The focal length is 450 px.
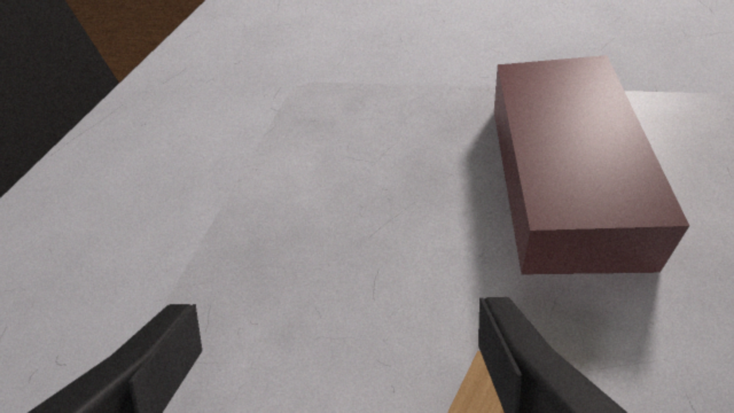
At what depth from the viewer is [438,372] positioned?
0.155 metres

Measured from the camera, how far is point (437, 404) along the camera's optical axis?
14.8 cm

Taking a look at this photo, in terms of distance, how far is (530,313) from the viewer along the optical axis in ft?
0.537

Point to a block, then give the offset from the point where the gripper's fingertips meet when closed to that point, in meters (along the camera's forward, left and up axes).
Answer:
(582, 171), offset (0.065, -0.086, 0.040)

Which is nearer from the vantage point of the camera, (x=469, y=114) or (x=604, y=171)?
(x=604, y=171)

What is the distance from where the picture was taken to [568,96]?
0.195 metres

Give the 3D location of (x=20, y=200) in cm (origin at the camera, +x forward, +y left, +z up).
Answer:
(24.9, 19.1, 0.3)

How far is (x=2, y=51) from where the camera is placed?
0.459 m

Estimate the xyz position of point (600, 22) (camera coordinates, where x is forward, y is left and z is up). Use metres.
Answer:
(0.278, -0.143, 0.113)

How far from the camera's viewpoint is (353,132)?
0.802 ft

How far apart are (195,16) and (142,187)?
195mm

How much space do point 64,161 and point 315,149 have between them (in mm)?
153

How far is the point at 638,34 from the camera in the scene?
26.4 cm

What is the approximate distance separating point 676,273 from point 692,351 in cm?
3.0

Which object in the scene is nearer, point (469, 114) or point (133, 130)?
point (469, 114)

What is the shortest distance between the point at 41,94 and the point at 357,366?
52.6cm

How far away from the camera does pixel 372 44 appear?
301mm

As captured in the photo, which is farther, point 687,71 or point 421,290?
point 687,71
